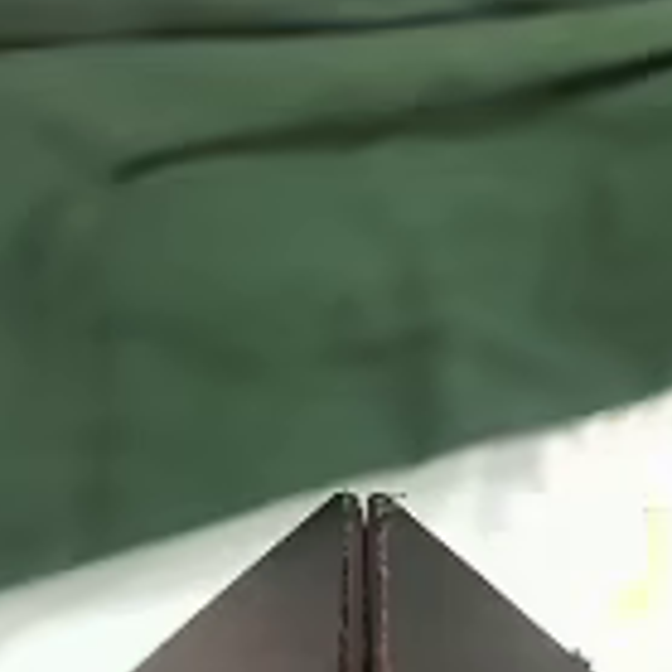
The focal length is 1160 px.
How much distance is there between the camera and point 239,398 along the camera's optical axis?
0.309 metres

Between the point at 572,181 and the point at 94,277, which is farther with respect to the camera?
the point at 572,181

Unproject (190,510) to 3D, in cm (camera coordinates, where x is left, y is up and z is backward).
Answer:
(3.7, -4.5, -30.0)

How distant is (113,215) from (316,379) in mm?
73

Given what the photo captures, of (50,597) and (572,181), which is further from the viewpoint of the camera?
(572,181)

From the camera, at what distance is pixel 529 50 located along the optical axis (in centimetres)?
36.7

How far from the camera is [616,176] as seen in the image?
388 mm

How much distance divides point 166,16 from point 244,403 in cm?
10.1

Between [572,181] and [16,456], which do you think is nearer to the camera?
[16,456]

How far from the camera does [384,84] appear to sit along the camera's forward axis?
1.102 ft

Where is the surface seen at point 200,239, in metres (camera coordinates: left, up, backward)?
(0.035, 0.025, -0.302)

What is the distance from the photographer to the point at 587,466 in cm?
38.2

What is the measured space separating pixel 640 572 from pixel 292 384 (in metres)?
0.156

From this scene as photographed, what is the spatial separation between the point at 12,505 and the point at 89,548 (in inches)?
0.89

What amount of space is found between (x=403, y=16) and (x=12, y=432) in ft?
0.538

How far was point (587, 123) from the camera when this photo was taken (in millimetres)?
384

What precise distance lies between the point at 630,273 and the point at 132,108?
182 mm

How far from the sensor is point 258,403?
12.27 inches

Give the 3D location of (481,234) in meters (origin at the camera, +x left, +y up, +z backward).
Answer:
(-0.044, 0.031, -0.355)

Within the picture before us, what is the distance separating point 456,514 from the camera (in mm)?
350

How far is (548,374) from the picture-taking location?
37.0 centimetres
